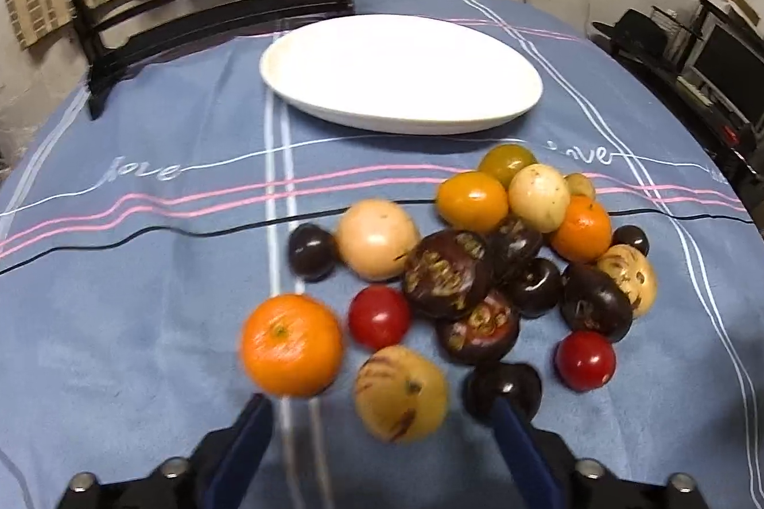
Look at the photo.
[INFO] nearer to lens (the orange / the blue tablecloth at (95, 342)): orange
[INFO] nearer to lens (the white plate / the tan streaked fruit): tan streaked fruit
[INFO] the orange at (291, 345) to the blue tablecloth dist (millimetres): 137
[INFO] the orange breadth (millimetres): 44
